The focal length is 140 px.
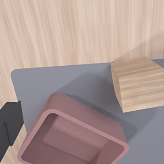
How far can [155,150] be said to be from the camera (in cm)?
28.5

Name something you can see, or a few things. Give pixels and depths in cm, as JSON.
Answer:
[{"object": "tray", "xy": [73, 140], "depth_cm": 26.8}, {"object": "cube", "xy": [138, 84], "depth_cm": 16.5}]

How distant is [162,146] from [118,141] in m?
0.12

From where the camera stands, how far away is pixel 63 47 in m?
0.20

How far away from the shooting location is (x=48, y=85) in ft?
0.72

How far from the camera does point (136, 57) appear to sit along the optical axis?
0.20 metres

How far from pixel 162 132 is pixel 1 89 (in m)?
0.28

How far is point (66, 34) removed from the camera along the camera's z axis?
18.8 centimetres

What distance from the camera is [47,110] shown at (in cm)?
18.9

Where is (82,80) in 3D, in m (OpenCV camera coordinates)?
(0.001, -0.002, 0.218)

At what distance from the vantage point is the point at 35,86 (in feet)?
0.73

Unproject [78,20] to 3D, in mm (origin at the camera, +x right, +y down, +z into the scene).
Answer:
(-4, -79, 181)

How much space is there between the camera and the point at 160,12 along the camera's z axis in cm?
17.8

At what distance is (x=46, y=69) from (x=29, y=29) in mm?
60

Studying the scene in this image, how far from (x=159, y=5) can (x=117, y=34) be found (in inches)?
2.33
